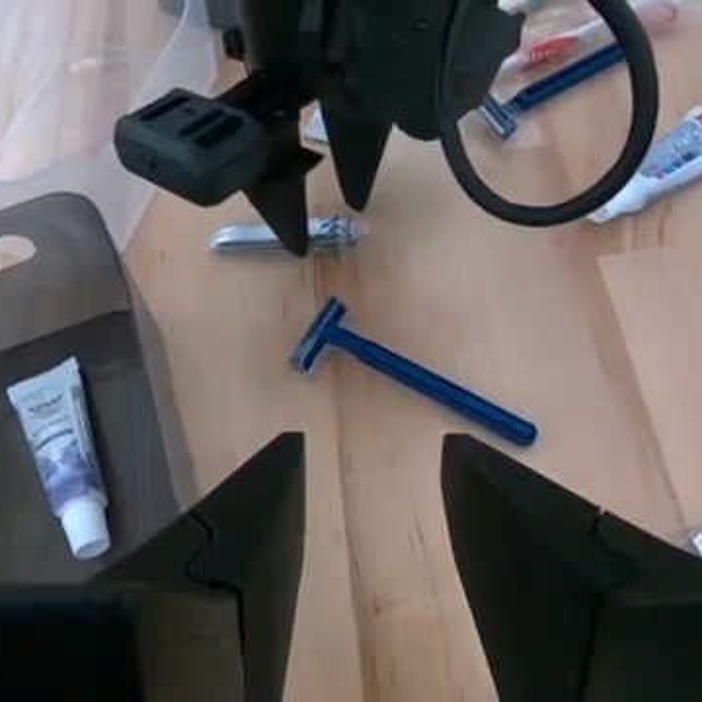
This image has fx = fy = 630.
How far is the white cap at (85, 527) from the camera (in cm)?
26.0
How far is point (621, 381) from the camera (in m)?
0.284
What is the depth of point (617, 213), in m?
0.316
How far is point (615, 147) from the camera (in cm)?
34.5
